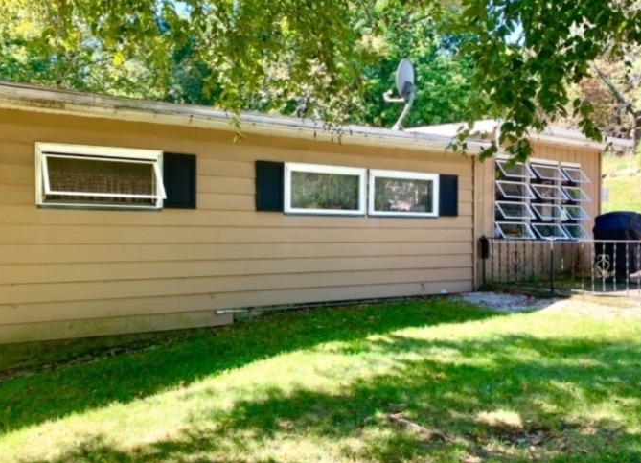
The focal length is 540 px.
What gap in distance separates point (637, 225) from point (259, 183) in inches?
259

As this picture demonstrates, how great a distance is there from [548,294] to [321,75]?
199 inches

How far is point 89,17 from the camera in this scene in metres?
4.43

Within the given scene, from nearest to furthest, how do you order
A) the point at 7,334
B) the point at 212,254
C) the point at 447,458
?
the point at 447,458
the point at 7,334
the point at 212,254

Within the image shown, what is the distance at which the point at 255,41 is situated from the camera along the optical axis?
4.27 m

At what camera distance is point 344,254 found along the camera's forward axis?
280 inches

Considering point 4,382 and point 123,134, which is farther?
point 123,134

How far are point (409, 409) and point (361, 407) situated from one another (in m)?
0.30

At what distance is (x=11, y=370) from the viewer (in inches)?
196

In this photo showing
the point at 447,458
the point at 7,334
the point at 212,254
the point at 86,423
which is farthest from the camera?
the point at 212,254

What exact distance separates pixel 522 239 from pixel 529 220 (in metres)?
0.41

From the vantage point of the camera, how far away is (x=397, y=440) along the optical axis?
292 centimetres

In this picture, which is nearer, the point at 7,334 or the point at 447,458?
the point at 447,458

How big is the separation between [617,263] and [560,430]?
738 centimetres

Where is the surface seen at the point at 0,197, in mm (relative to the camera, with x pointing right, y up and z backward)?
(-2961, 310, -4974)

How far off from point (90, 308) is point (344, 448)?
11.8ft

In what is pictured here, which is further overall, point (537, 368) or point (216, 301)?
point (216, 301)

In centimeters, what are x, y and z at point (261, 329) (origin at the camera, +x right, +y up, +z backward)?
(-65, -106, -585)

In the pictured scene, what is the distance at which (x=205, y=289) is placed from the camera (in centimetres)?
614

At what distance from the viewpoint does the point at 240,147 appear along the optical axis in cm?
625

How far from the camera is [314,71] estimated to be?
15.3ft

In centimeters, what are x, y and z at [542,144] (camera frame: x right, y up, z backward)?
(384, 151, -933)

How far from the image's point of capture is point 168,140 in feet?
19.1
